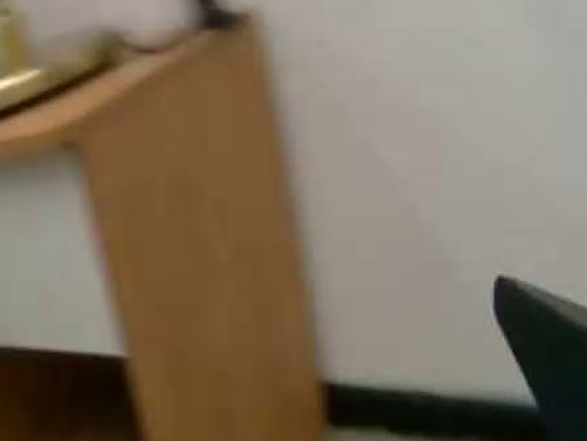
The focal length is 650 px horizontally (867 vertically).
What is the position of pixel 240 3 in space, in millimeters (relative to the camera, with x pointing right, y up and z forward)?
(-66, 195, 785)

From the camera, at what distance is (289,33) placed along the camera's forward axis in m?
0.772

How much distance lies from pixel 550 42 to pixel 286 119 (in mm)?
288

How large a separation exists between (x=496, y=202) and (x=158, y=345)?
380mm

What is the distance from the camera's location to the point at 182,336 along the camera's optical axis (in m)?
0.614

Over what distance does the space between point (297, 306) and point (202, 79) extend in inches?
10.30

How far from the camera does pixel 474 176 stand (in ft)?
2.409

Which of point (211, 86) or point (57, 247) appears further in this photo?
point (211, 86)

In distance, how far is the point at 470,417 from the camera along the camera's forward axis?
818 mm

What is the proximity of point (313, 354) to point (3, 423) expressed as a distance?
1.427 ft

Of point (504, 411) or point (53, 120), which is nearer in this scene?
point (53, 120)

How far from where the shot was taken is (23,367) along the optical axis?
0.885 meters

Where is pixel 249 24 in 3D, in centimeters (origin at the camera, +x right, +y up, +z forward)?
(-5.2, 16.6, 74.3)

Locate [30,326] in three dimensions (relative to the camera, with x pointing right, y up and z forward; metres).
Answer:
(-0.254, -0.077, 0.598)

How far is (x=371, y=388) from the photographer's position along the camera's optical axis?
0.870 meters

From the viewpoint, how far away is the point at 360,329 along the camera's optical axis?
851mm

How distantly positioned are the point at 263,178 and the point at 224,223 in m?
0.088

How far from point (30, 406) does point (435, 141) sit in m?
0.614

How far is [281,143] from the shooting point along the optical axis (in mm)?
801

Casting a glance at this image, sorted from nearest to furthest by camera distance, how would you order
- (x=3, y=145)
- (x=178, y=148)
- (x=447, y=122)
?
(x=3, y=145) < (x=178, y=148) < (x=447, y=122)

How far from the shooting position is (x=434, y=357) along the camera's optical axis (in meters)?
0.820

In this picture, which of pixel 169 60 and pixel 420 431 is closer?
pixel 169 60

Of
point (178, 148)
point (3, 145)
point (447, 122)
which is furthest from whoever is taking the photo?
point (447, 122)
